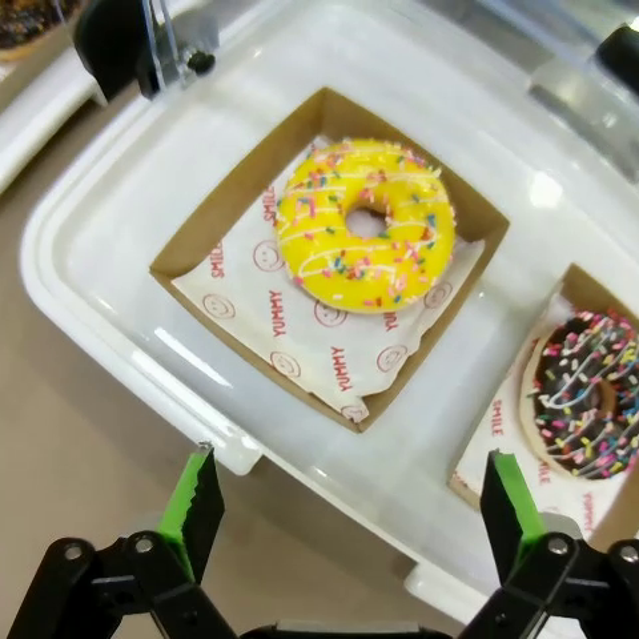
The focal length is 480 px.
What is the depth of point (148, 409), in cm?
24.4
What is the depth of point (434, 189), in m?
0.24
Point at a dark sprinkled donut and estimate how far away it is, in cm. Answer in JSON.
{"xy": [7, 23], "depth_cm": 23.9}
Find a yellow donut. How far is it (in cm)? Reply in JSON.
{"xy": [356, 273], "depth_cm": 22.4}
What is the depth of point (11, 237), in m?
0.25
